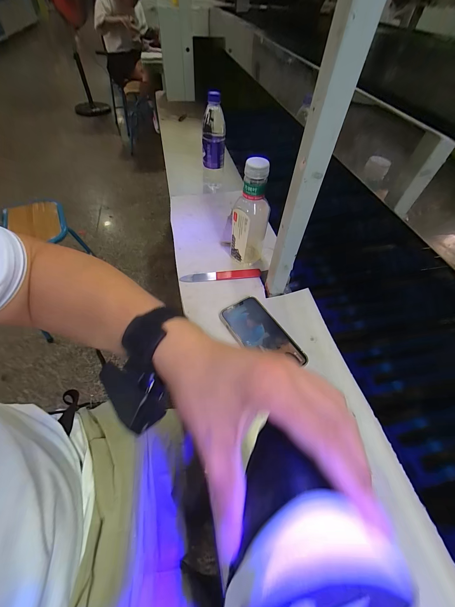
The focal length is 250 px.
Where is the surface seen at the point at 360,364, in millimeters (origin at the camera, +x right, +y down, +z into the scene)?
(266, 121, 505)

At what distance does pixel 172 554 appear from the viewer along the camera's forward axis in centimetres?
37.9

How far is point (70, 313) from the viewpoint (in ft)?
0.852

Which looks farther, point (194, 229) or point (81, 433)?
point (194, 229)

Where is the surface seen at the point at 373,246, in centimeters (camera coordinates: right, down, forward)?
(39.2, -15.2, 67.9)

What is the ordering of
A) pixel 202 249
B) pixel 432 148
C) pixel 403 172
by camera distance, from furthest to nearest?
pixel 202 249
pixel 403 172
pixel 432 148

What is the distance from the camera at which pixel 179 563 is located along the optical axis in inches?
15.05

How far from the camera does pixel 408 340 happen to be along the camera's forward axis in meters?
0.542

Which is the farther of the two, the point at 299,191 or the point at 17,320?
the point at 299,191

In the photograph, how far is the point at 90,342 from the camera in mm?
276

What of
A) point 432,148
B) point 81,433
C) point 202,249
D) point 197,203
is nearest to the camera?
point 432,148

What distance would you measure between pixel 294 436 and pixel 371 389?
1.385ft

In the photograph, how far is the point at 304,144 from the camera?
12.20 inches

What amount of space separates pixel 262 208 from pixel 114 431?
46.9 centimetres

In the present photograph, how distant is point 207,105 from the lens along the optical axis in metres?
0.632

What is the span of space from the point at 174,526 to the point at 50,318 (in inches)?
14.75

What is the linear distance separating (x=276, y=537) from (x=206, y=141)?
0.789 m

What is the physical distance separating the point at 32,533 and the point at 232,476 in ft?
0.831

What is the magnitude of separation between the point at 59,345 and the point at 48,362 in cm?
8.9

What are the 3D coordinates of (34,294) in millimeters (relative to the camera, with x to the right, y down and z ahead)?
(-196, -9, 257)

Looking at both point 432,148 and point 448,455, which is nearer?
point 432,148

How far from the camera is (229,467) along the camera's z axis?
153 millimetres

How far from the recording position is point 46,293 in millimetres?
251
